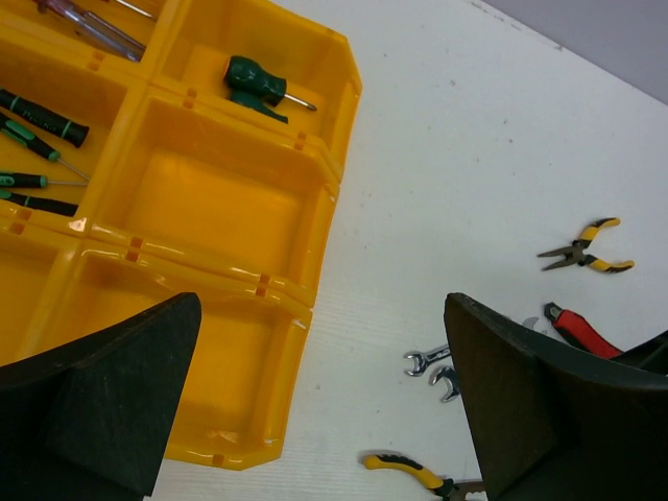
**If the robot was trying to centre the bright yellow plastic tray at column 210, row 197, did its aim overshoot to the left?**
No

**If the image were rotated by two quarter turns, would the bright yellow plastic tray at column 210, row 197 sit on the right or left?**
Right

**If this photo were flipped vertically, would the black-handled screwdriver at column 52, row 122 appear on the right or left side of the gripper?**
Left

